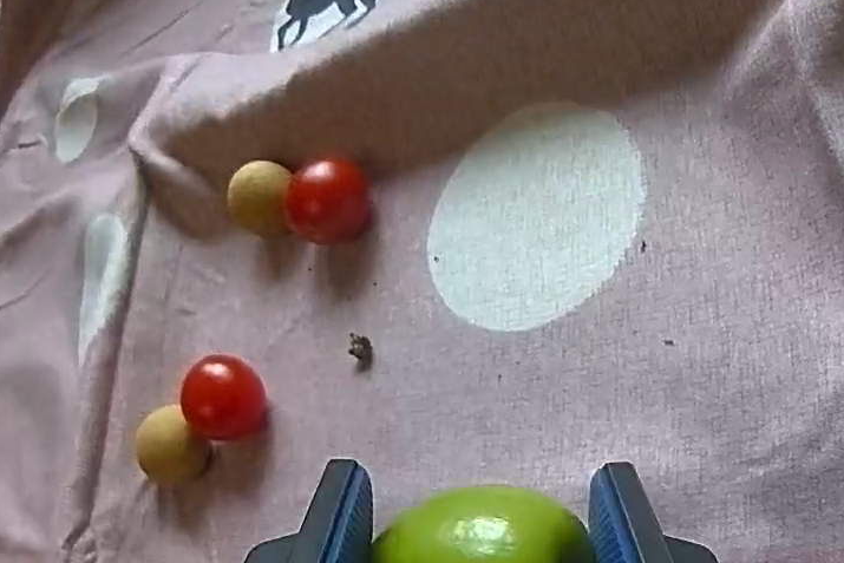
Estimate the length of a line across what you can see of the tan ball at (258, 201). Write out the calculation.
Real span ~ 2.6 cm
Opposite edges: (257, 235), (260, 160)
Span in pixels = sqrt((260 - 257)**2 + (235 - 160)**2) = 75 px
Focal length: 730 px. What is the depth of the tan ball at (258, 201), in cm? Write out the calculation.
Depth = focal length * real span / span in pixels = 730 * 2.6 / 75 = 25.3 cm
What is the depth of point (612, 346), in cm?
17.4
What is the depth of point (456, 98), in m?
0.223
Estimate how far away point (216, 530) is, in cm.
21.6
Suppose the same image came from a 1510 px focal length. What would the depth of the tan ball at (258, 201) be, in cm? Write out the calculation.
Depth = focal length * real span / span in pixels = 1510 * 2.6 / 75 = 52.3 cm
